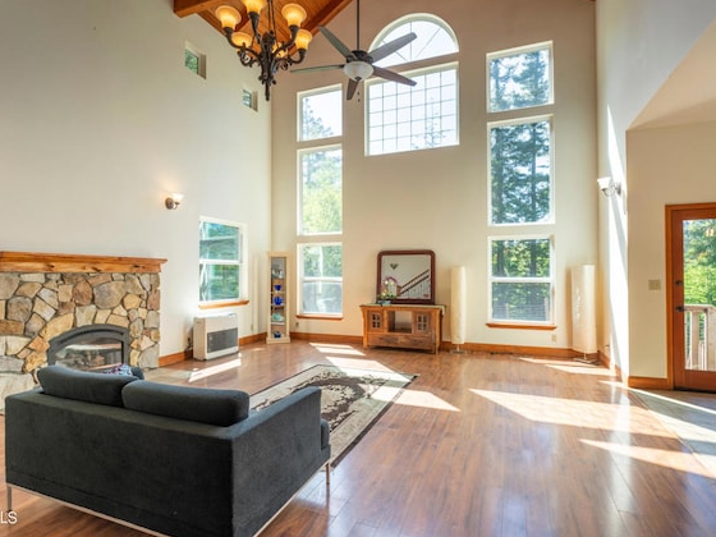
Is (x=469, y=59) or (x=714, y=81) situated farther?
(x=469, y=59)

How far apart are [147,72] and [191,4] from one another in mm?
1268

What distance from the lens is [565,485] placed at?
2249mm

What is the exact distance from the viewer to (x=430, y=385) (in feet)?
14.3

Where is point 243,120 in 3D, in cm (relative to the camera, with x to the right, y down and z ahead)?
(-207, -269, 689)

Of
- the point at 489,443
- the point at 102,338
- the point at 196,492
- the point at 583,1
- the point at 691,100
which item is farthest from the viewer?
the point at 583,1

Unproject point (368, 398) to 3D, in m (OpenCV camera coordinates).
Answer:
(0.12, 1.36, 3.90)

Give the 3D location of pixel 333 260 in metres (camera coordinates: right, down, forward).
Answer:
(-0.47, -0.16, 7.30)

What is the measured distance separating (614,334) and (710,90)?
2.88 meters

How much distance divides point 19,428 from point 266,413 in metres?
1.39

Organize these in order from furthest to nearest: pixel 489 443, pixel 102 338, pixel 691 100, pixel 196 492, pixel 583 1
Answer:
pixel 583 1
pixel 102 338
pixel 691 100
pixel 489 443
pixel 196 492

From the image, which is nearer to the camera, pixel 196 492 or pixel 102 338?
pixel 196 492

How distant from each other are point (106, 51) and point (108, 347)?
3599 mm

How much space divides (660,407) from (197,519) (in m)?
4.14

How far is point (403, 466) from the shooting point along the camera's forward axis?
2532 millimetres

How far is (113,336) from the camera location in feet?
15.5

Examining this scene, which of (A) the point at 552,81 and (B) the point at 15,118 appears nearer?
(B) the point at 15,118

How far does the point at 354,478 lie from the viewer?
2391mm

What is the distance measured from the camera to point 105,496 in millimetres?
1791

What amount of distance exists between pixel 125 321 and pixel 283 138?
4.51 meters

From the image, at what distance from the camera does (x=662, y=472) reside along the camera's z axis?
93.6 inches

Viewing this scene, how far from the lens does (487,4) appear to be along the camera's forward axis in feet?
20.1

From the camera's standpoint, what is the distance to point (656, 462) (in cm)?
251
